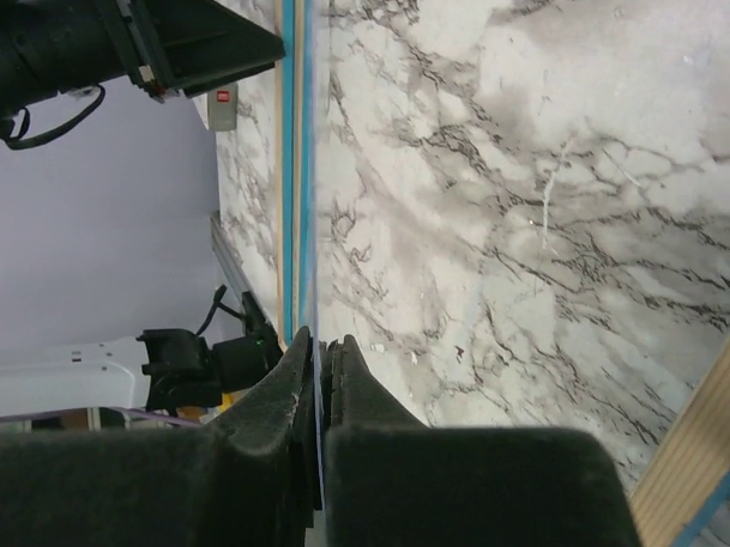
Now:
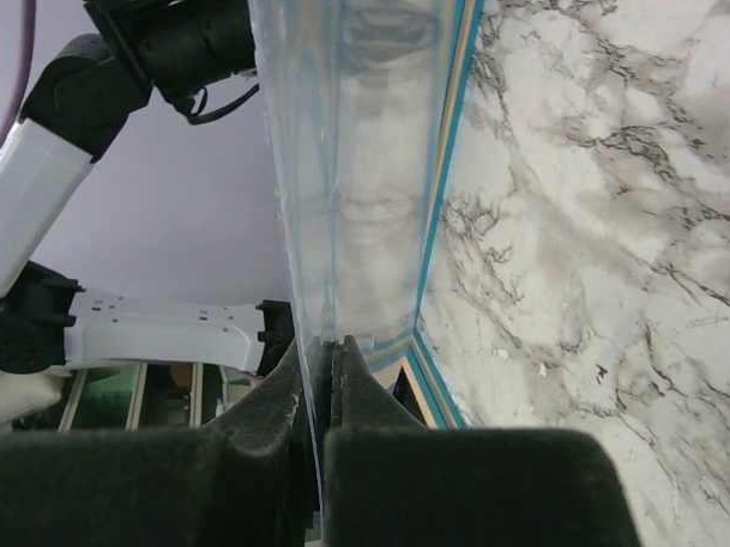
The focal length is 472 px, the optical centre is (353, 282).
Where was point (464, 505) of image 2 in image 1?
on the gripper
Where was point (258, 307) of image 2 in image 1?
[139, 338]
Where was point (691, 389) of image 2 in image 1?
[526, 356]
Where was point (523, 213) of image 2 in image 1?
[375, 213]
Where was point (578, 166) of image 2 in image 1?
[412, 165]
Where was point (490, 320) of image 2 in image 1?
[364, 317]
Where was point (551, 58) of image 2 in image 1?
[375, 64]
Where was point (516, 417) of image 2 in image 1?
hidden
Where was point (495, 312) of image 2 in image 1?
[367, 309]
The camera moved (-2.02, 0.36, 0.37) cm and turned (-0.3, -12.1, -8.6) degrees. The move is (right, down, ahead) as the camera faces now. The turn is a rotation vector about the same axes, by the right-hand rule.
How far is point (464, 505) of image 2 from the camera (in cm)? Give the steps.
Match in image 1: it moves with the camera, so can't triangulate
Estimated depth ~ 3.1 cm
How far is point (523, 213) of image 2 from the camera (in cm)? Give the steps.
Match in image 1: (375, 213)
Lens distortion: small
Without the rotation = (375, 213) rotated by (0.3, 12.1, 8.6) degrees = (488, 220)
Shift in x = 488 - 523 = -35 px
Pixels from centre = 488 - 353 = 135 px
Depth = (focal length * move right - pixels from centre * move ahead) / shift = (472 * (-2.02) - 135 * 0.37) / (-35) = (-953.44 - 49.95) / (-35) = -1003.39 / (-35) = 28.7 cm
